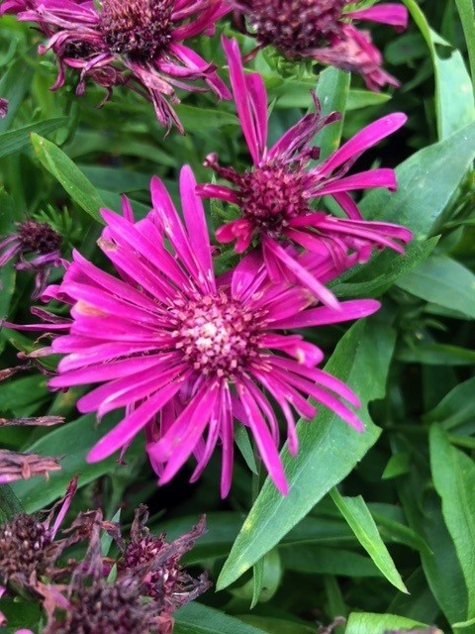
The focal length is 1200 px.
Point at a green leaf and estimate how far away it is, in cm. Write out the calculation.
Position in the image: (318, 449)
Opposite edges: (221, 587), (391, 330)
Size in the image = sqrt((391 - 221)^2 + (587 - 330)^2) = 308 px
Real size ≈ 3.9 cm
Depth = focal length * real size / size in the image = 1200 * 3.9 / 308 = 15.2 cm
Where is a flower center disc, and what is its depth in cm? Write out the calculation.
Position in the image: (215, 335)
Opposite edges: (175, 304), (249, 361)
Size in the image = sqrt((249 - 175)^2 + (361 - 304)^2) = 93 px
Real size ≈ 1.1 cm
Depth = focal length * real size / size in the image = 1200 * 1.1 / 93 = 14.2 cm
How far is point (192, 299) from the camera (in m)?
0.152
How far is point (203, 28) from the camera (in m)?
0.148
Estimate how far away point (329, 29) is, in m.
0.137
